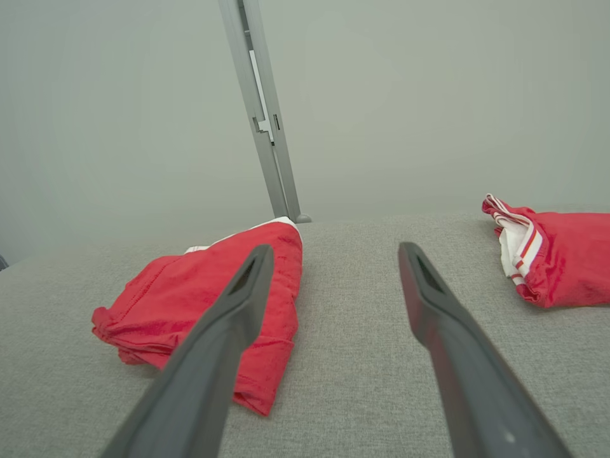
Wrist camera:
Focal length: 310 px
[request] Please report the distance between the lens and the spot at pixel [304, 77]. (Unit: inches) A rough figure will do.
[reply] 27
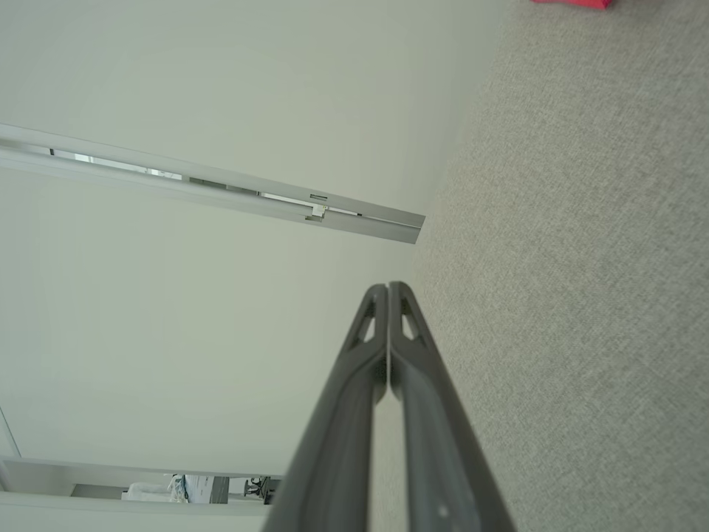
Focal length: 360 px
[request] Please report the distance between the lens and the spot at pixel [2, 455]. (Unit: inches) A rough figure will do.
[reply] 44
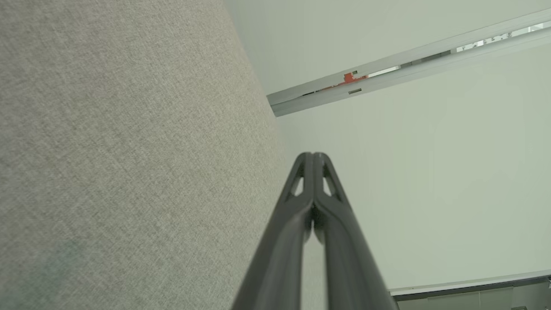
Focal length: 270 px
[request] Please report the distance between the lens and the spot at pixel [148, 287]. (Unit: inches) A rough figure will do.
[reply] 7
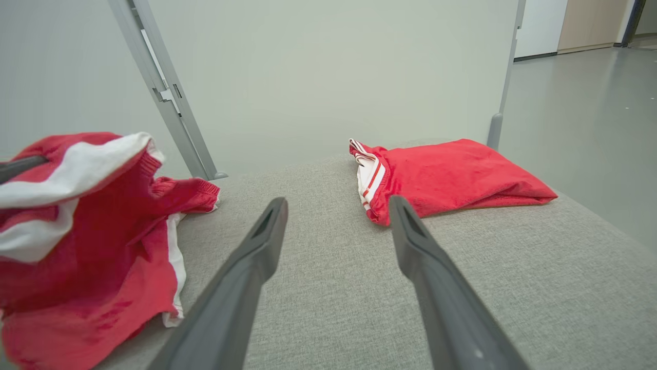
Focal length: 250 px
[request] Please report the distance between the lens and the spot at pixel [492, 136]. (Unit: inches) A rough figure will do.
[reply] 34
